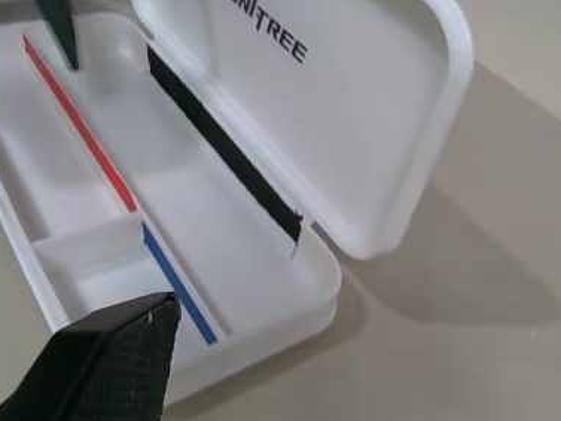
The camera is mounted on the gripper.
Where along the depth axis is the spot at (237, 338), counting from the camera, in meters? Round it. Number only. 0.18
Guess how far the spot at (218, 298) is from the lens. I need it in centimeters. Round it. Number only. 20
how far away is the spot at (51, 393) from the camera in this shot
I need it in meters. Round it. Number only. 0.07
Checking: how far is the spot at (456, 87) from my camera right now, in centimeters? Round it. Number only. 17
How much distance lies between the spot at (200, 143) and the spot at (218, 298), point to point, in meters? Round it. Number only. 0.09
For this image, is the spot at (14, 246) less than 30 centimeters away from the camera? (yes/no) Yes
